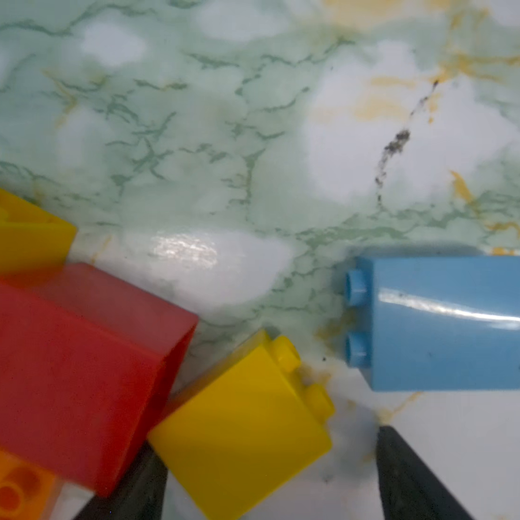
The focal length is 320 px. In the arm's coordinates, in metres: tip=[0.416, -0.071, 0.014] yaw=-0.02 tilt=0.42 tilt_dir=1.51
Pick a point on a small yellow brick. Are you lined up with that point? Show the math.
Small yellow brick: pixel (238, 433)
Going straight down, the gripper lands at: (265, 444)
Gap right in the image: about -0.006 m
Gap up in the image: about 0.012 m
Image right, in the arm's axes = (cos(yaw), sin(yaw)) = (cos(-0.02), sin(-0.02)) = (1.000, -0.020)
Image up, in the arm's axes = (-sin(yaw), cos(yaw)) = (0.020, 1.000)
Move = gap right * image right + gap up * image up = -0.006 * (1.000, -0.020) + 0.012 * (0.020, 1.000) = (-0.006, 0.012) m
Goal = tip + move = (0.416, -0.071) + (-0.006, 0.012) = (0.410, -0.059) m
Distance to move = sqrt((-0.006)^2 + 0.012^2) = 0.013 m
Lined up (within 0.02 m)? 0.013 < 0.02, so yes
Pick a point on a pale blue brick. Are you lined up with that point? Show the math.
Pale blue brick: pixel (444, 323)
Going straight down, the gripper lands at: (265, 444)
Gap right in the image: about 0.044 m
Gap up in the image: about 0.038 m
Image right, in the arm's axes = (cos(yaw), sin(yaw)) = (cos(-0.02), sin(-0.02)) = (1.000, -0.020)
Image up, in the arm's axes = (-sin(yaw), cos(yaw)) = (0.020, 1.000)
Move = gap right * image right + gap up * image up = 0.044 * (1.000, -0.020) + 0.038 * (0.020, 1.000) = (0.045, 0.037) m
Goal = tip + move = (0.416, -0.071) + (0.045, 0.037) = (0.461, -0.034) m
Distance to move = sqrt(0.045^2 + 0.037^2) = 0.058 m
Lined up (within 0.02 m)? 0.058 >= 0.02, so no
